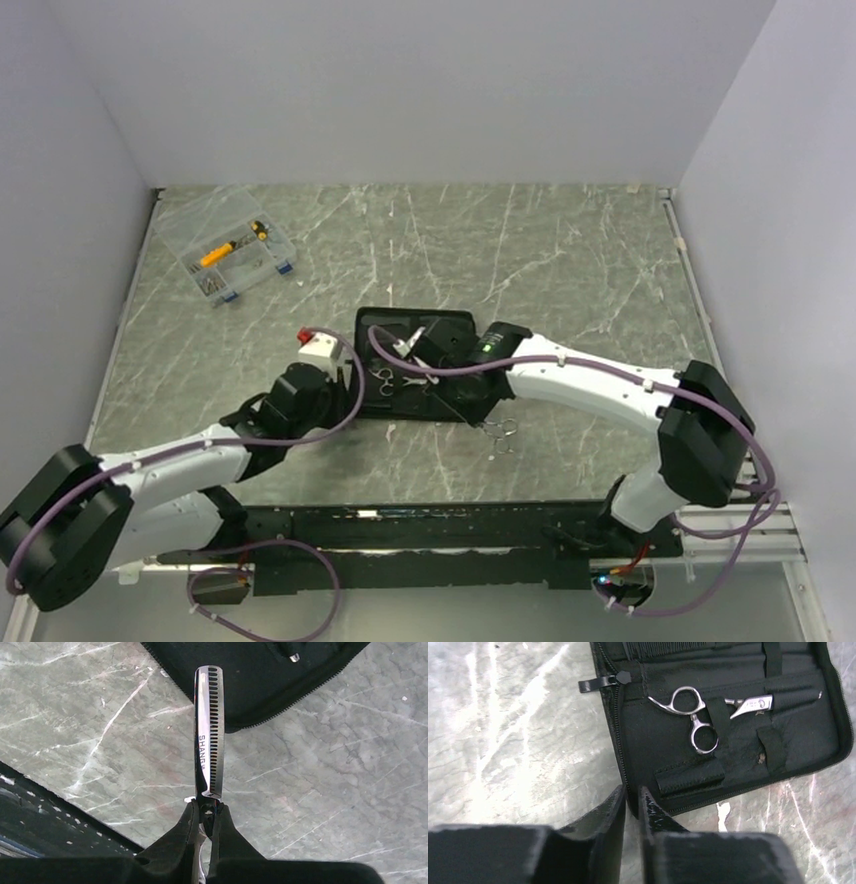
Query: Check whether the distance from the camera to the toothed silver metal scissors at pixel [208, 730] exceeds 20 centimetres.
Result: no
Query: Measure the straight-line distance from the toothed silver metal scissors at pixel [208, 730] to the spot at [296, 833].
Result: approximately 18.9 centimetres
Query: is the camera less than 9 centimetres away from the spot at [109, 729]
Result: no
